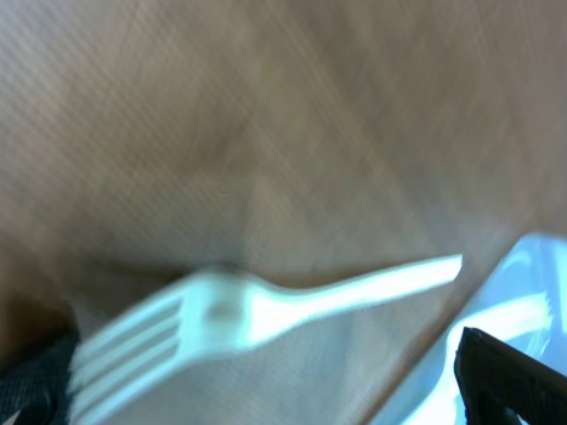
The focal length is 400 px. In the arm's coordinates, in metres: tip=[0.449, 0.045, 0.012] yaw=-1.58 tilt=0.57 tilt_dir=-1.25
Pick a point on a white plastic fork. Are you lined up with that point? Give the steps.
White plastic fork: pixel (221, 311)
Where the gripper would land: (216, 296)
Error right in the picture ≈ 0.001 m
Error up in the picture ≈ -0.005 m
Picture right, in the arm's axes = (cos(yaw), sin(yaw)) = (cos(-1.58), sin(-1.58)) = (-0.009, -1.000)
Picture up, in the arm's axes = (-sin(yaw), cos(yaw)) = (1.000, -0.009)
Move = error right × picture right + error up × picture up = 0.001 × (-0.009, -1.000) + (-0.005) × (1.000, -0.009) = (-0.005, -0.001) m
Goal = tip + move = (0.449, 0.045) + (-0.005, -0.001) = (0.444, 0.044) m
Distance to move = √((-0.005)² + (-0.001)²) = 0.005 m
Lined up (within 0.02 m)? 0.005 < 0.02, so yes
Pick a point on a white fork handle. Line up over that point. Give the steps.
White fork handle: pixel (387, 284)
Where the gripper would land: (216, 296)
Error right in the picture ≈ 0.076 m
Error up in the picture ≈ -0.015 m, after correcting for the viewing angle (in raw pixels, the point is above the landing spot)
Picture right, in the arm's axes = (cos(yaw), sin(yaw)) = (cos(-1.58), sin(-1.58)) = (-0.009, -1.000)
Picture up, in the arm's axes = (-sin(yaw), cos(yaw)) = (1.000, -0.009)
Move = error right × picture right + error up × picture up = 0.076 × (-0.009, -1.000) + (-0.015) × (1.000, -0.009) = (-0.016, -0.076) m
Goal = tip + move = (0.449, 0.045) + (-0.016, -0.076) = (0.433, -0.031) m
Distance to move = √((-0.016)² + (-0.076)²) = 0.078 m
Already lined up (within 0.02 m)? 0.078 ≥ 0.02, so no
